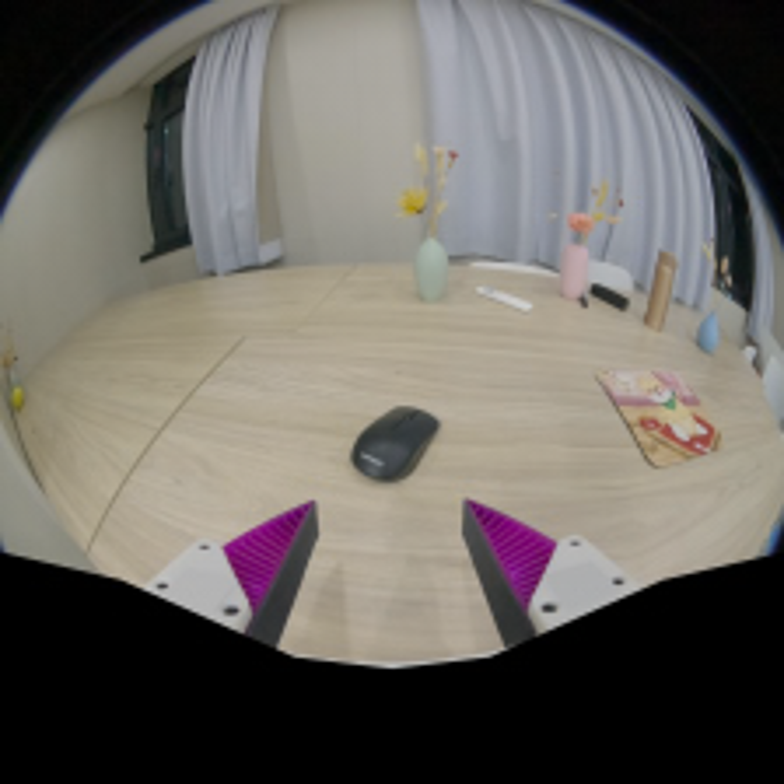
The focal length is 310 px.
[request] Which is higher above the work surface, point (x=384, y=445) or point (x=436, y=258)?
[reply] Point (x=436, y=258).
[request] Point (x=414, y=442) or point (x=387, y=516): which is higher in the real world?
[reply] Point (x=414, y=442).
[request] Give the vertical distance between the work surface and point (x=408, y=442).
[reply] About 2.8 centimetres.
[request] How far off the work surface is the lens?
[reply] About 24.4 centimetres.
